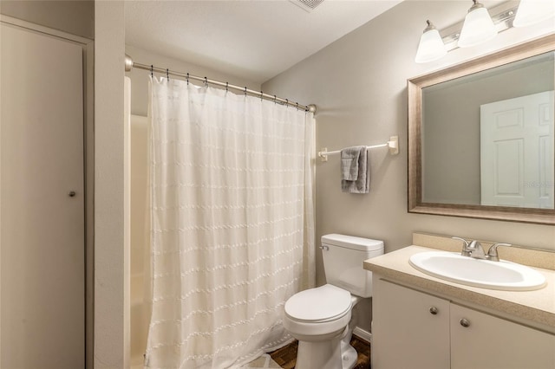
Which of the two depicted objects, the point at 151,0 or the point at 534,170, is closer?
the point at 534,170

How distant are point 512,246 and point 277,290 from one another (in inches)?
58.9

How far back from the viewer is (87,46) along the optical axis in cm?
134

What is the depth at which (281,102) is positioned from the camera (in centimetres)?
214

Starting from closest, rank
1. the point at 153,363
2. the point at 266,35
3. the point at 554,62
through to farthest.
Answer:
1. the point at 554,62
2. the point at 153,363
3. the point at 266,35

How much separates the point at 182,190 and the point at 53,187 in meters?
0.61

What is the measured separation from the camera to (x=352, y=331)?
1.86 metres

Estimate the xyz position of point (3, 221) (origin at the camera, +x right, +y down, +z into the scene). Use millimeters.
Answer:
(-1241, 167, 1102)

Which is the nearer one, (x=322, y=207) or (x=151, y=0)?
(x=151, y=0)

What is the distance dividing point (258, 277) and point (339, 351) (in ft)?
2.32

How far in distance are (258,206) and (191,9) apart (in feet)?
4.83

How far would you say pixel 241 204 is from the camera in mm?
1775

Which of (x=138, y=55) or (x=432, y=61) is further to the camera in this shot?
(x=138, y=55)

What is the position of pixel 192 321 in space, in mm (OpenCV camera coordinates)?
(-545, 885, 1569)

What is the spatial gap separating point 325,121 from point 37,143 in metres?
1.92

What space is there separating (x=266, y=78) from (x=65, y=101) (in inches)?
77.7

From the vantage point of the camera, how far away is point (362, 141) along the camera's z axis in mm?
1899

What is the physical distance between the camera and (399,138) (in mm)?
1669

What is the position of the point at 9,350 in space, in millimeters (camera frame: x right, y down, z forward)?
(-1223, 757, 1110)

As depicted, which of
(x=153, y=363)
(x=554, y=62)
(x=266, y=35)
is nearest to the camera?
(x=554, y=62)

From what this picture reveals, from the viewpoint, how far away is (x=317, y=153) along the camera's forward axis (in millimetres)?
2273

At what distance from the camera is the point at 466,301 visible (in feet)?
3.14

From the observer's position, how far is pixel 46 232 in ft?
3.94
